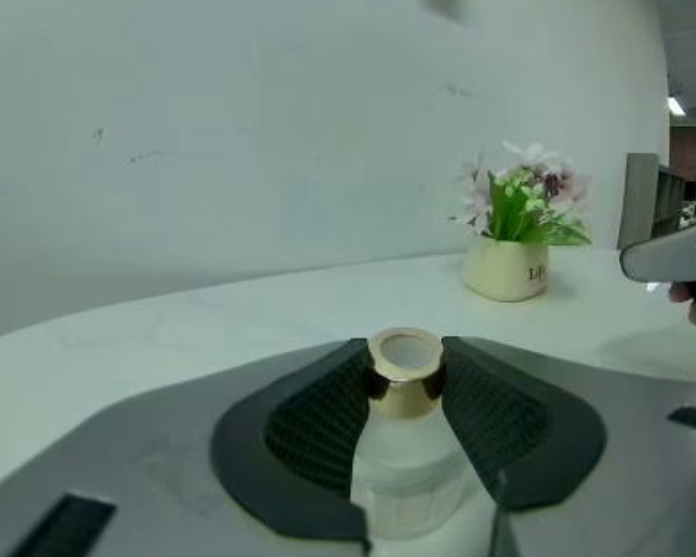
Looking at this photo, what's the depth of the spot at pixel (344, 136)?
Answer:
0.361 m.
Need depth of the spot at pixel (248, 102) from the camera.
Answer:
0.310 m.
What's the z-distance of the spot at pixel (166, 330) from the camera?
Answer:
0.270 m.
